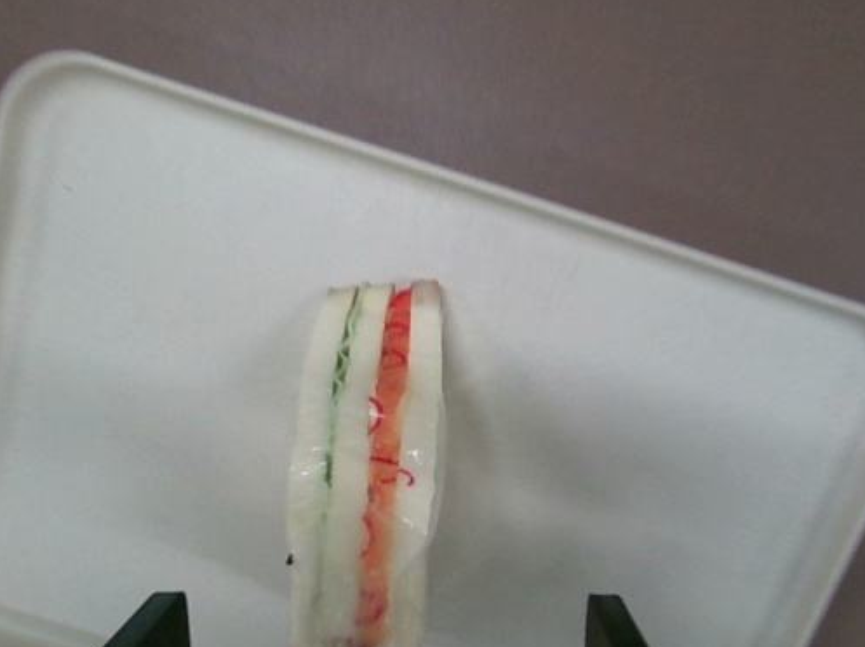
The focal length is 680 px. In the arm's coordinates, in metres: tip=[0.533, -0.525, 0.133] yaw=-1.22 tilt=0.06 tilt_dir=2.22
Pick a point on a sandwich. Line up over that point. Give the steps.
Sandwich: pixel (369, 501)
Where the gripper would land: (413, 522)
Offset right in the image: about -0.014 m
Offset up in the image: about 0.007 m
Image right, in the arm's axes = (cos(yaw), sin(yaw)) = (cos(-1.22), sin(-1.22)) = (0.344, -0.939)
Image up, in the arm's axes = (-sin(yaw), cos(yaw)) = (0.939, 0.344)
Move = offset right * image right + offset up * image up = -0.014 * (0.344, -0.939) + 0.007 * (0.939, 0.344) = (0.002, 0.016) m
Target = tip + move = (0.533, -0.525) + (0.002, 0.016) = (0.535, -0.509) m
Distance to move = sqrt(0.002^2 + 0.016^2) = 0.016 m
Lined up before moving (within 0.02 m)? 0.016 < 0.02, so yes
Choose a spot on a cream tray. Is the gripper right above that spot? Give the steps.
Cream tray: pixel (665, 414)
Where the gripper would land: (413, 522)
Offset right in the image: about 0.098 m
Offset up in the image: about 0.018 m
Image right, in the arm's axes = (cos(yaw), sin(yaw)) = (cos(-1.22), sin(-1.22)) = (0.344, -0.939)
Image up, in the arm's axes = (-sin(yaw), cos(yaw)) = (0.939, 0.344)
Move = offset right * image right + offset up * image up = 0.098 * (0.344, -0.939) + 0.018 * (0.939, 0.344) = (0.051, -0.086) m
Target = tip + move = (0.533, -0.525) + (0.051, -0.086) = (0.584, -0.611) m
Distance to move = sqrt(0.051^2 + (-0.086)^2) = 0.100 m
Lined up (within 0.02 m)? 0.100 >= 0.02, so no
